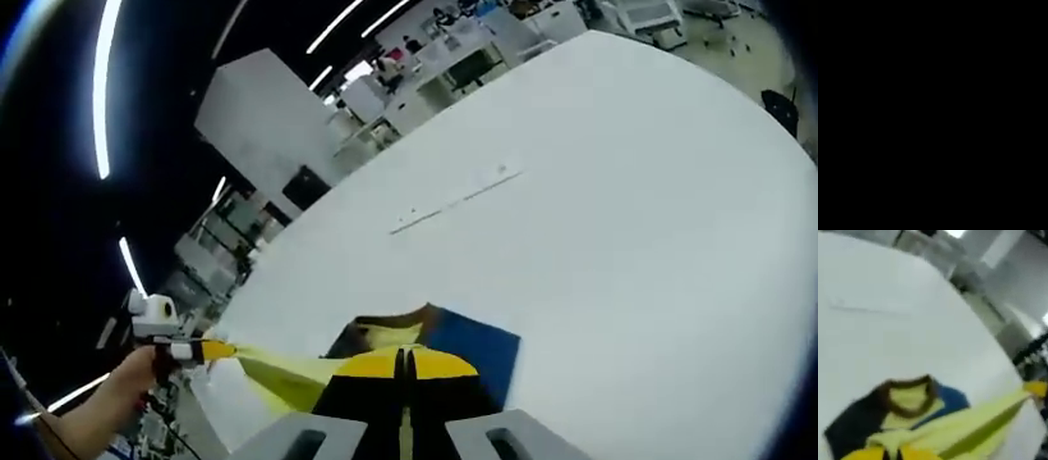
**Question:** Depth check: which is nearer the camera, the spot at column 992, row 316 or the garment at column 905, row 417?
**Answer:** the garment at column 905, row 417

**Question:** does the spot at column 936, row 349 sit further than 90 cm away from the lens
**Answer:** no

**Question:** In three-dimensional space, how far apart are the spot at column 934, row 380 and the spot at column 848, row 385?
**Answer:** 18.2 cm

